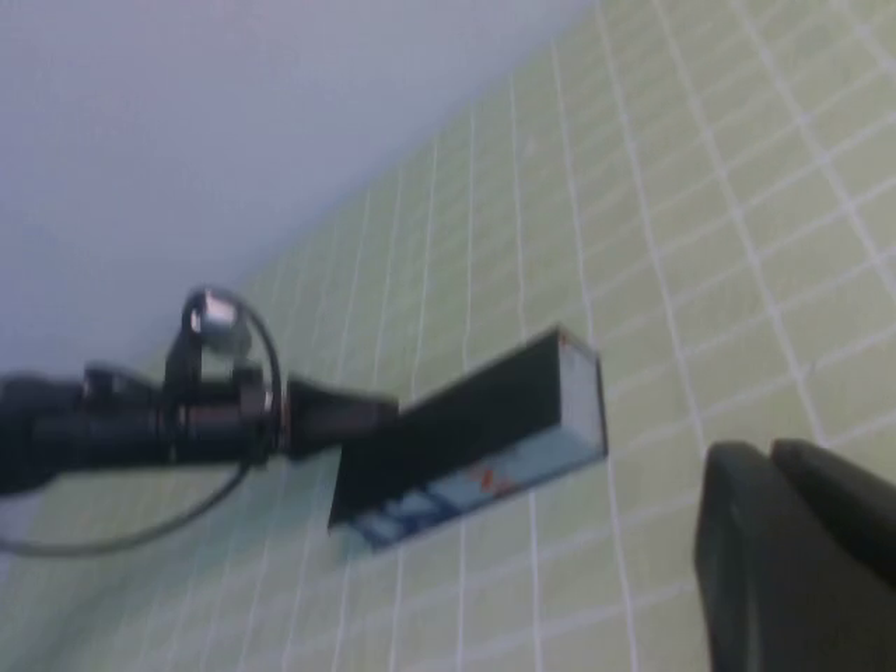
What is the distance between the camera and the case? A rough figure will do. Spell it out.
Answer:
forty-five centimetres
To grasp the case, what opening width is needed? A rough figure will do. Spell it out.
Answer:
seven centimetres
How long is the case in reality? A rough figure will do. Spell it out.
Answer:
eighteen centimetres
